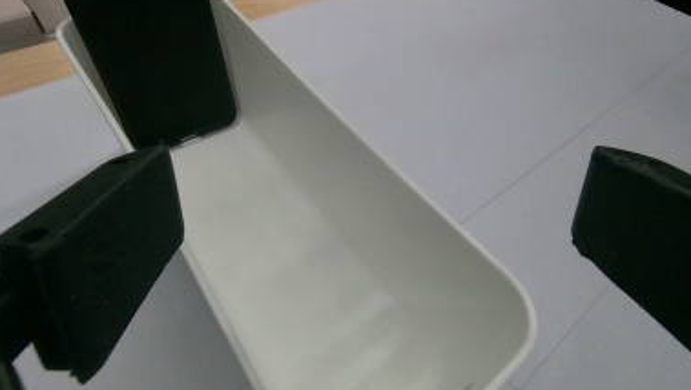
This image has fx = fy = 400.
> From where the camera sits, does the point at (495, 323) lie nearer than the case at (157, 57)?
yes
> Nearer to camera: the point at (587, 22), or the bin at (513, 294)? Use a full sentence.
Looking at the point at (587, 22) and the bin at (513, 294), what sits nearer the lens is the bin at (513, 294).
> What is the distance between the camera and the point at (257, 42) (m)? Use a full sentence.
Relative to the camera, the point at (257, 42) sits at a depth of 0.233 m.
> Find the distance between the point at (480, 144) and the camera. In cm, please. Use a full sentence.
The distance between the lens and the point at (480, 144) is 32.7 cm.
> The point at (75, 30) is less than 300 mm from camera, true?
yes
